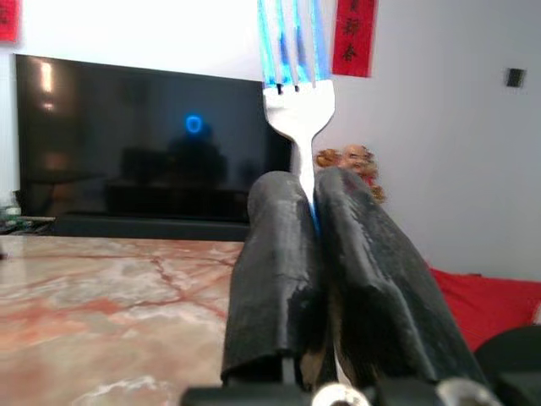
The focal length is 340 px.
Compute the norm of the vector from the spot at pixel (472, 290) to the fork located at (296, 79). Reply in plain English.
I get 95.5 cm.

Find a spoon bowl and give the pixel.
I can't tell, because I don't see any spoon bowl.

